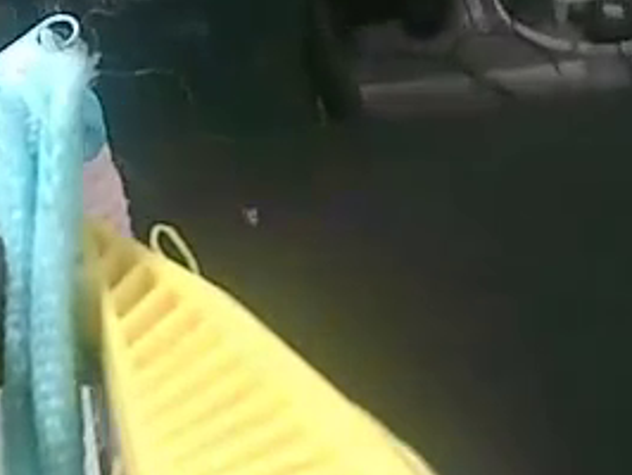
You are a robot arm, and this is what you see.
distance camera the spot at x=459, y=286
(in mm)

about 459 millimetres

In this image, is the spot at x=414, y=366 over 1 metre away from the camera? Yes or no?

no

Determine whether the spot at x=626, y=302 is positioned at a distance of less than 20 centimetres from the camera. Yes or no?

no

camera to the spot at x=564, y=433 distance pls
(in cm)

about 39.7 centimetres

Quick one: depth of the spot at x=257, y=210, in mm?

about 512 millimetres

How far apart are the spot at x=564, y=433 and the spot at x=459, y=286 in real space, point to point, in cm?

about 8.1 centimetres

